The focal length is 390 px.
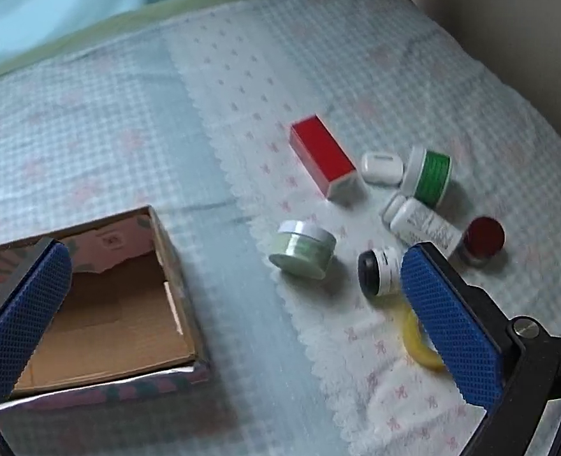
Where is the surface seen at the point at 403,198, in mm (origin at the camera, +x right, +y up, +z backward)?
(171, 35, -530)

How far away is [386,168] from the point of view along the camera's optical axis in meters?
0.58

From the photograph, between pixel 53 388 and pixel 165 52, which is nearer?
pixel 53 388

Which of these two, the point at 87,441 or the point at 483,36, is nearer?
the point at 87,441

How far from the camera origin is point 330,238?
0.50 metres

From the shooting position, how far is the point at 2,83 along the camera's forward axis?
678 mm

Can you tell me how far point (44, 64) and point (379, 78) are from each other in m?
0.72

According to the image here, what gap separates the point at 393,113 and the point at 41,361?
684mm

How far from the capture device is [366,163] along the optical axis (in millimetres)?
586

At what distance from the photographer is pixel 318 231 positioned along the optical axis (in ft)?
1.61

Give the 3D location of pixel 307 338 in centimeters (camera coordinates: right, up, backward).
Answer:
(3.7, -14.6, -50.5)

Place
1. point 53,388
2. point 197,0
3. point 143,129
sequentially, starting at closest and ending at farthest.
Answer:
point 53,388 < point 143,129 < point 197,0

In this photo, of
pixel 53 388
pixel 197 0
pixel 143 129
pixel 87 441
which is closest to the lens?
pixel 53 388

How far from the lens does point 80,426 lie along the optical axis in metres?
0.42

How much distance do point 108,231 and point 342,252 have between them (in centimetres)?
31.2

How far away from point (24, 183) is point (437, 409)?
2.412ft

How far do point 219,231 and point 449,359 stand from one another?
0.49 meters

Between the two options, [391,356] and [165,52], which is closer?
[391,356]

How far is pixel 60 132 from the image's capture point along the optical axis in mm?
632

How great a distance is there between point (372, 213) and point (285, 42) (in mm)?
401

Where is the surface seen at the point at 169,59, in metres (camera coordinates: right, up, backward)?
(-0.219, 0.331, -0.708)

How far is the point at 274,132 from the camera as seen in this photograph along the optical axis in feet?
2.11

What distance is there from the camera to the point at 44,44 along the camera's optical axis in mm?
722
